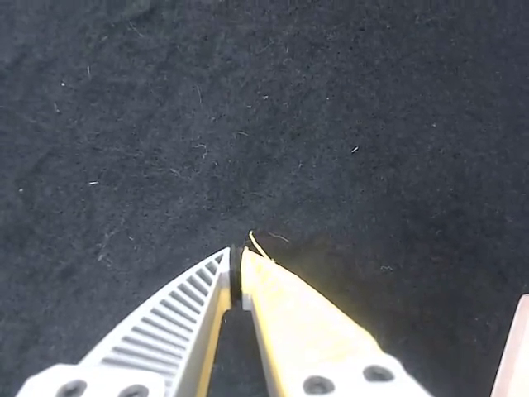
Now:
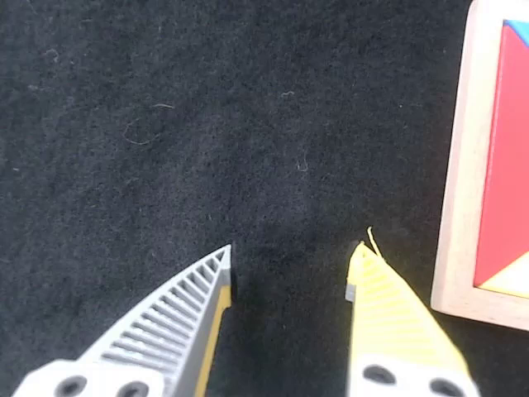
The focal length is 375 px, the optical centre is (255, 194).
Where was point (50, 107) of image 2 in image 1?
[181, 193]
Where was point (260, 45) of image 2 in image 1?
[376, 217]
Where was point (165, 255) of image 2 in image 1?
[230, 371]
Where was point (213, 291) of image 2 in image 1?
on the gripper
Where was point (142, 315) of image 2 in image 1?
on the gripper
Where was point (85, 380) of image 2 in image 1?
on the gripper
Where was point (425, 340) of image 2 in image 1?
on the gripper
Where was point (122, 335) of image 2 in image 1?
on the gripper
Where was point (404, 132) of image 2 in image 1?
[466, 345]
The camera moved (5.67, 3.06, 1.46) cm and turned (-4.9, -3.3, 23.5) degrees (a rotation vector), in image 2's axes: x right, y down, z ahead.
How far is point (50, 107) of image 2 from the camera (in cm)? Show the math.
Match in image 1: (181, 193)
Lens distortion: small
Corrected for the turn = (181, 193) rotated by (4.9, 3.3, -23.5) degrees = (202, 187)
Shift in x = 202 - 50 = 152 px
Pixels from centre = 202 - 255 = -53 px
Depth = (focal length * move right - pixels from centre * move ahead) / shift = (375 * 5.67 - (-53) * 1.46) / 152 = (2126.25 - (-77.38)) / 152 = 2203.63 / 152 = 14.5 cm
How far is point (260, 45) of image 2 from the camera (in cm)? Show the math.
Match in image 1: (376, 217)
Lens distortion: small
Corrected for the turn = (376, 217) rotated by (4.9, 3.3, -23.5) degrees = (393, 130)
Shift in x = 393 - 260 = 133 px
Pixels from centre = 393 - 255 = 138 px
Depth = (focal length * move right - pixels from centre * move ahead) / shift = (375 * 5.67 - 138 * 1.46) / 133 = (2126.25 - 201.48) / 133 = 1924.77 / 133 = 14.5 cm
